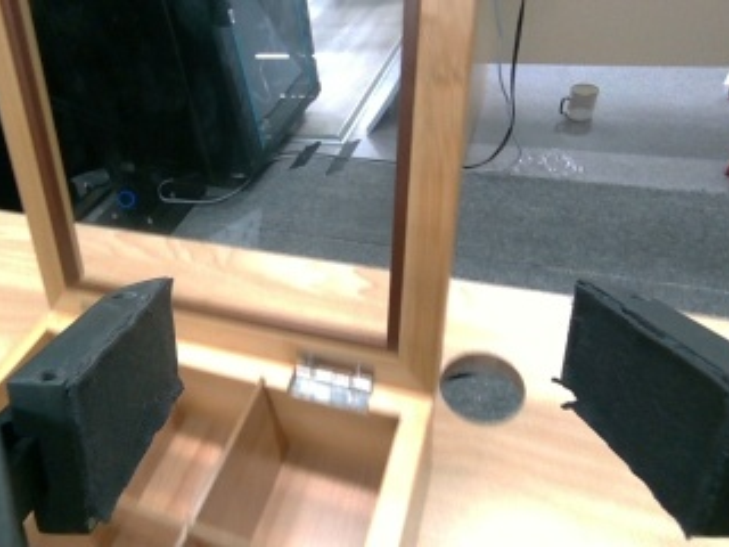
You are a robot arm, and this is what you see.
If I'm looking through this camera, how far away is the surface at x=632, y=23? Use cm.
125.4 cm
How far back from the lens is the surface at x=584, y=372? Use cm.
9.3 cm
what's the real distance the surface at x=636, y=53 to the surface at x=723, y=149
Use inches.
20.7 in
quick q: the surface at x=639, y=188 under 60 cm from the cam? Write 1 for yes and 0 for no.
0
